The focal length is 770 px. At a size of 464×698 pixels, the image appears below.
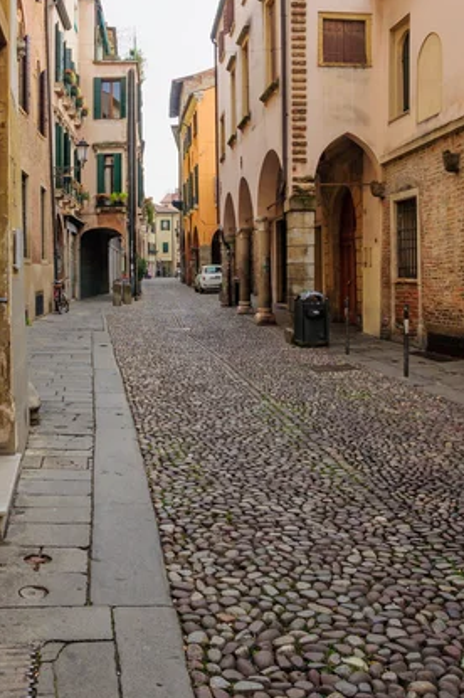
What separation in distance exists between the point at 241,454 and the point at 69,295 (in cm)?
2350

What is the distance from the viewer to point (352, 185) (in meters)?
16.3

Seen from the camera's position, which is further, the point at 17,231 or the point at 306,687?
the point at 17,231

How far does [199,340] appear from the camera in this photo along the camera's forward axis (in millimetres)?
14927

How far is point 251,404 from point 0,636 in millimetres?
5307

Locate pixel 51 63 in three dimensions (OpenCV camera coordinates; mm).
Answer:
(-4672, -7386, 19438)

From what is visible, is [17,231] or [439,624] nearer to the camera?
[439,624]

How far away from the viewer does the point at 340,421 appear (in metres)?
7.37

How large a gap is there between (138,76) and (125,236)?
892 cm

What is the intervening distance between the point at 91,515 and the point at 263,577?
4.22 feet

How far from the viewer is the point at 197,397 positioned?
854cm

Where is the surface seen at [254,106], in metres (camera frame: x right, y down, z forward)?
(0.56, -5.98, 18.77)

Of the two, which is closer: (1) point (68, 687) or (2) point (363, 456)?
(1) point (68, 687)

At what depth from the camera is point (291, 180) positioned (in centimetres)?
1493

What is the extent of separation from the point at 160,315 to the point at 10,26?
16.9 m

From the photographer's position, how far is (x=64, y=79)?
76.4 feet

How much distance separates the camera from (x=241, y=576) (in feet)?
12.1

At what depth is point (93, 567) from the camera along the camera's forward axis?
3758mm

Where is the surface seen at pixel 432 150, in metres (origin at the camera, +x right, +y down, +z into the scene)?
(3.34, -3.30, 12.78)

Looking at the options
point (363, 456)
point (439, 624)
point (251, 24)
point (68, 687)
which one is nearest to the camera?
point (68, 687)

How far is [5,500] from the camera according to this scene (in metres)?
4.26

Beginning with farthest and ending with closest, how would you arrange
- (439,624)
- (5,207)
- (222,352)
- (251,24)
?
1. (251,24)
2. (222,352)
3. (5,207)
4. (439,624)

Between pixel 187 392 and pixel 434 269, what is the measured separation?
19.1 ft
